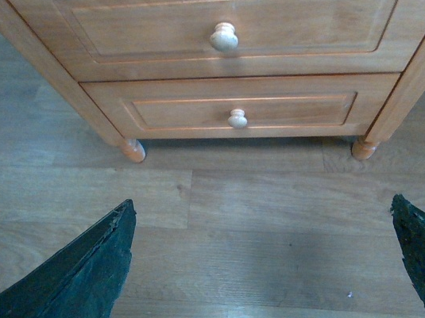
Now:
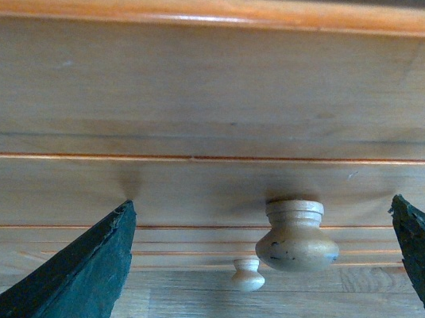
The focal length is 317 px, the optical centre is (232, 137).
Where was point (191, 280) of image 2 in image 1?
[219, 164]
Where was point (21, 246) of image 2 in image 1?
[126, 84]
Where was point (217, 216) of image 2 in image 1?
[200, 43]
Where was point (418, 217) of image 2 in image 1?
on the gripper
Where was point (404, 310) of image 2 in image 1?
[369, 183]
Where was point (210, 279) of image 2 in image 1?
[231, 163]
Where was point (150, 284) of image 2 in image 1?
[192, 166]
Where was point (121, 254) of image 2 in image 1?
on the gripper
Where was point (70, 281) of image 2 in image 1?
on the gripper
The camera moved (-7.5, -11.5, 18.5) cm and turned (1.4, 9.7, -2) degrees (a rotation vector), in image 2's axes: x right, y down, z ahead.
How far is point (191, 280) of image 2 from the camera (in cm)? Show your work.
Same point in image 1: (219, 164)
Lens distortion: small
Without the rotation = (219, 164) rotated by (-1.4, -9.7, 2) degrees = (163, 171)
Shift in y = 171 - 280 = -109 px
Pixels from centre = 171 - 137 = 34 px
Depth = (focal length × move down - pixels from centre × move ahead) / shift = (317 × (-11.5) - 34 × 18.5) / (-109) = (-3645.5 - 629) / (-109) = -4274.5 / (-109) = 39.2 cm
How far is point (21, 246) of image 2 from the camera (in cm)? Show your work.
Same point in image 1: (126, 84)
Lens distortion: small
Without the rotation = (126, 84) rotated by (-1.4, -9.7, 2) degrees = (65, 83)
Shift in y = 83 - 246 = -163 px
Pixels from centre = 83 - 137 = -54 px
Depth = (focal length × move down - pixels from centre × move ahead) / shift = (317 × (-11.5) - (-54) × 18.5) / (-163) = (-3645.5 - (-999)) / (-163) = -2646.5 / (-163) = 16.2 cm
